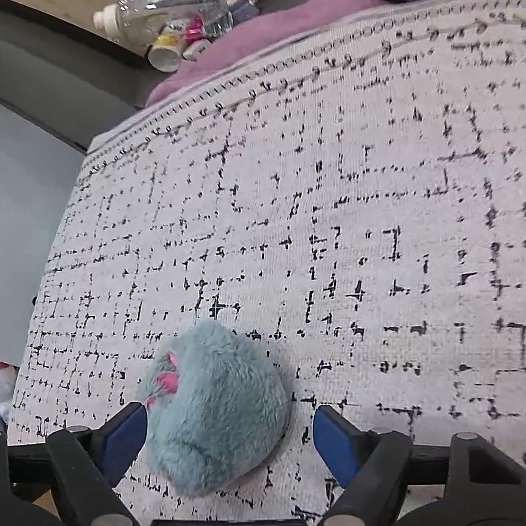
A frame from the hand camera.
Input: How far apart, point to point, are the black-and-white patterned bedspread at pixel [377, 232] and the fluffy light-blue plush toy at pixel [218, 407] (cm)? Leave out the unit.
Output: 13.9
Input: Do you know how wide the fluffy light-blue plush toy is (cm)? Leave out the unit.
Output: 9.3
